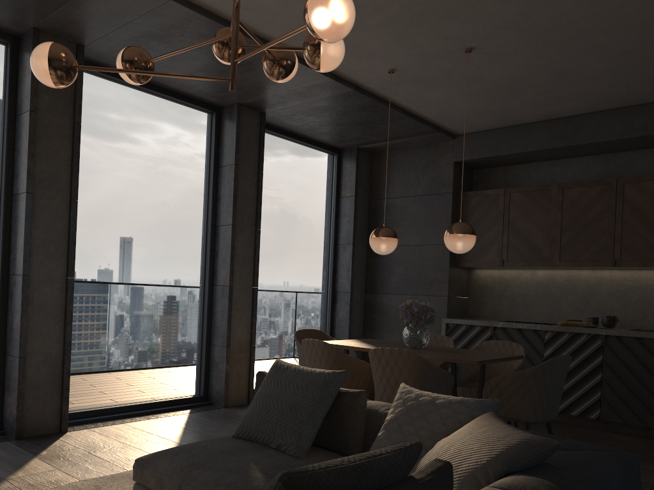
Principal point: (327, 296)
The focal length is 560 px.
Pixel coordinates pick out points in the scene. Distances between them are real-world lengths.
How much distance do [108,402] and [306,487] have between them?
423 centimetres

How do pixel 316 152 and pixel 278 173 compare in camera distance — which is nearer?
pixel 278 173

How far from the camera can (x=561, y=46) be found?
13.5 ft

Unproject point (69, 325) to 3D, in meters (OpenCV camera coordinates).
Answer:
(-1.99, 0.23, 4.37)

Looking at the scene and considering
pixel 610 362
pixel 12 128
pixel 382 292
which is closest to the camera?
pixel 12 128

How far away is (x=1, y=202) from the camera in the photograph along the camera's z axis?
4.24m

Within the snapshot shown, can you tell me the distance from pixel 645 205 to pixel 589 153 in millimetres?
893

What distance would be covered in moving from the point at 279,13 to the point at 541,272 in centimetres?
400

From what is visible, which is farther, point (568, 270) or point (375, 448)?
point (568, 270)

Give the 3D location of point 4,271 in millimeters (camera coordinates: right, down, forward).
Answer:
(-2426, -189, 4238)

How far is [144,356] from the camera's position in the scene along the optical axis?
5.19 metres

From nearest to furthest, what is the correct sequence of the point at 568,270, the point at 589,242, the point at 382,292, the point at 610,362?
the point at 610,362 < the point at 589,242 < the point at 568,270 < the point at 382,292

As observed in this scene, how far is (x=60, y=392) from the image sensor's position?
4365 mm

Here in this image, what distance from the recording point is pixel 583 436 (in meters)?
5.01

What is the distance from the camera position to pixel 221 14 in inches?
153

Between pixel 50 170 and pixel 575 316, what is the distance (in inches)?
204

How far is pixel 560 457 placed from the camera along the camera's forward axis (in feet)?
6.85

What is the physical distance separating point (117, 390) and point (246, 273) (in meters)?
1.67

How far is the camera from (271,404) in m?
2.89

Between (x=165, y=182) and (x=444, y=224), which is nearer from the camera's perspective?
(x=165, y=182)

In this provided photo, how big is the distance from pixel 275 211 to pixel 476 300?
2605 mm

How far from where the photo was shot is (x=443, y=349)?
4.46 m

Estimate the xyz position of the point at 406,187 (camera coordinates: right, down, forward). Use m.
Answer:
(0.97, -1.33, 6.88)
